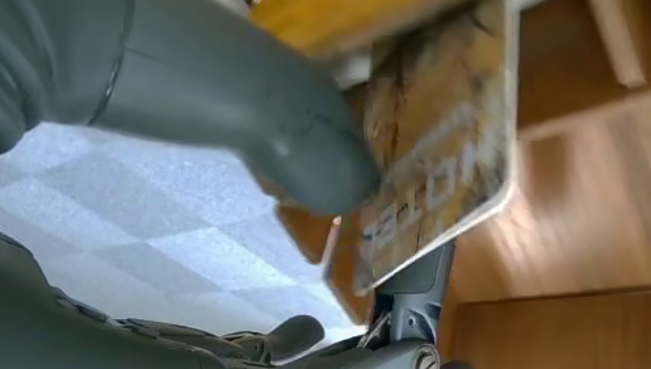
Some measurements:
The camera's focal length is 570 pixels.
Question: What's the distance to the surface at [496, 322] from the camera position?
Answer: roughly 222 millimetres

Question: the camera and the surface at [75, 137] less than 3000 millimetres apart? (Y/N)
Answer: Y

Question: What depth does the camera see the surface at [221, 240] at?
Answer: roughly 2377 millimetres

